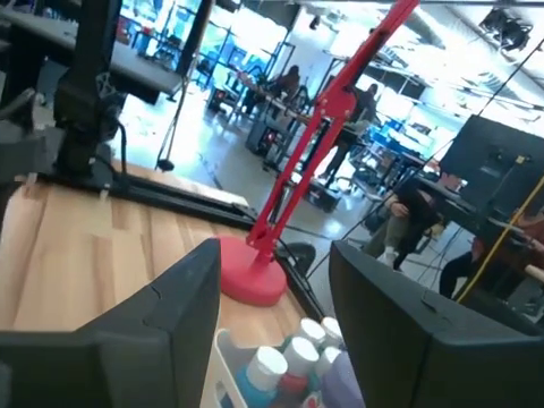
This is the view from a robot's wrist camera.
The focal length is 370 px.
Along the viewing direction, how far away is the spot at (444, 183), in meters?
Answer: around 2.735 meters
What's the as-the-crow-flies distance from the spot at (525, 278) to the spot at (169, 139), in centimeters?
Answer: around 229.4 centimeters
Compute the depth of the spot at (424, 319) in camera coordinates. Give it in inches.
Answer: around 2.6 inches
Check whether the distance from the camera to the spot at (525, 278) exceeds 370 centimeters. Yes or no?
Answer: no
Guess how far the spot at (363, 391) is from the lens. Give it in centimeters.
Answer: around 8.6 centimeters
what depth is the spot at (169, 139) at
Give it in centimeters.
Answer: around 131.1 centimeters
